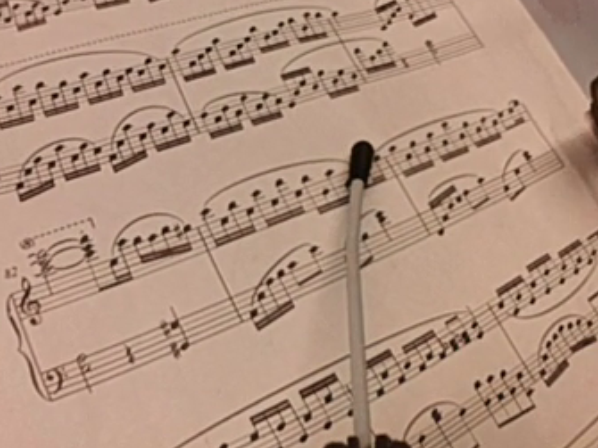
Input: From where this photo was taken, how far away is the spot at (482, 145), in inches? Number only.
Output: 6.5
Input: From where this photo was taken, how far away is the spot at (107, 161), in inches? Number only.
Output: 5.4
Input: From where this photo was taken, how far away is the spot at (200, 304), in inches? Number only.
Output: 5.1
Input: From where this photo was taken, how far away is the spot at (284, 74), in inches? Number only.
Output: 6.3
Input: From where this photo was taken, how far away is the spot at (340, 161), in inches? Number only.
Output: 6.0
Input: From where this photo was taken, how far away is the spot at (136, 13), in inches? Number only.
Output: 6.1
